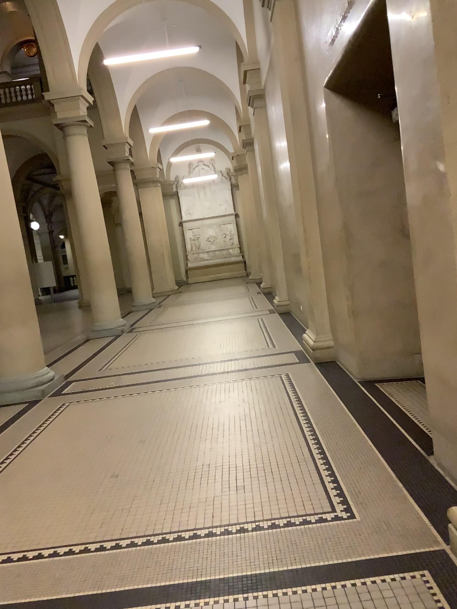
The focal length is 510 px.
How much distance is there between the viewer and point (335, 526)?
2.45 m

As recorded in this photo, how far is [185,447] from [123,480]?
571 millimetres

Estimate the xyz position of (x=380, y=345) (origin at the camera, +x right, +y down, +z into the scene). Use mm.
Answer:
(1440, 442, 4754)

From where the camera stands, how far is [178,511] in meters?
2.80

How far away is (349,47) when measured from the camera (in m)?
3.54

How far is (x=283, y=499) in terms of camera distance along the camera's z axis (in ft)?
9.10

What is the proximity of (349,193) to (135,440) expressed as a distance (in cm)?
284

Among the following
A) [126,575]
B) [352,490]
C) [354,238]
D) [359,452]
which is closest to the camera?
[126,575]

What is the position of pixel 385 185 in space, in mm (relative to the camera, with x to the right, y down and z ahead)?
(1424, -1011, 4559)

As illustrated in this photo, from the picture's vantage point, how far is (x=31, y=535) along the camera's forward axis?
9.07 ft

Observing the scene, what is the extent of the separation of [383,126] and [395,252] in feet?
3.68

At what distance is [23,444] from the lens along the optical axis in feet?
13.8

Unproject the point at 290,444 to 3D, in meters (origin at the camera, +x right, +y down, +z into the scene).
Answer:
(0.44, 1.02, 3.50)

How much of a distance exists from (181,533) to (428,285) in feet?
6.00

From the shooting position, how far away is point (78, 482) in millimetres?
3342

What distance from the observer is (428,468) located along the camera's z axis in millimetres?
2885

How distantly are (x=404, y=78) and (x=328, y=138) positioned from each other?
6.83 feet

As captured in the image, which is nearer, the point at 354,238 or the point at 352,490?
the point at 352,490

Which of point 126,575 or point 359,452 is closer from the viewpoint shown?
point 126,575

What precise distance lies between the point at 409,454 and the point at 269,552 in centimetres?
122

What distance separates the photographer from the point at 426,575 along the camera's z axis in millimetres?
2037

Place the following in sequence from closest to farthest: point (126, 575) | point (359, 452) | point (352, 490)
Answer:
point (126, 575) < point (352, 490) < point (359, 452)
